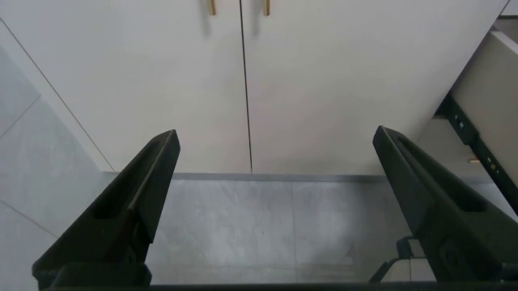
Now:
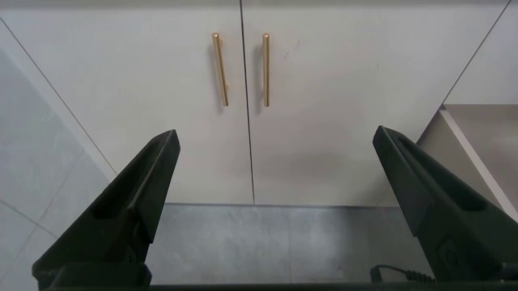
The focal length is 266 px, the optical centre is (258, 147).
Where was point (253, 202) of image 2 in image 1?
[251, 171]
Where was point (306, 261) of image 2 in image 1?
[313, 240]
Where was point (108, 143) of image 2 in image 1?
[70, 85]
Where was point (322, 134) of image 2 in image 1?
[335, 70]
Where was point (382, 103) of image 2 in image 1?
[414, 18]
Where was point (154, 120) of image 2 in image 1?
[124, 49]
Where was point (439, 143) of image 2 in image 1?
[484, 77]
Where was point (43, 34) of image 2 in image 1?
out of view
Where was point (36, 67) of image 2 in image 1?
out of view
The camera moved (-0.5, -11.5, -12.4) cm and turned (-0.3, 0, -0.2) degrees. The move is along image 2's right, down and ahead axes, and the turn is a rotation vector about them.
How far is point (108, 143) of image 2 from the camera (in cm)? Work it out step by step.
Same point in image 1: (70, 85)
Lens distortion: small
With the camera's turn undone = (70, 85) rotated by (0.3, 0, 0.2) degrees = (70, 83)
Parallax in y = 83 - 143 = -60 px
Pixels from centre = 83 - 147 = -64 px
Depth = (focal length * move down - pixels from centre * move ahead) / parallax = (266 * (-11.5) - (-64) * (-12.4)) / (-60) = (-3059 - 793.6) / (-60) = -3852.6 / (-60) = 64.2 cm
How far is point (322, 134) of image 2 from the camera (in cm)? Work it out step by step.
Same point in image 1: (335, 70)
Lens distortion: small
With the camera's turn undone = (335, 70) rotated by (0.3, 0, 0.2) degrees = (335, 69)
Parallax in y = 69 - 134 = -65 px
Pixels from centre = 69 - 147 = -78 px
Depth = (focal length * move down - pixels from centre * move ahead) / parallax = (266 * (-11.5) - (-78) * (-12.4)) / (-65) = (-3059 - 967.2) / (-65) = -4026.2 / (-65) = 61.9 cm
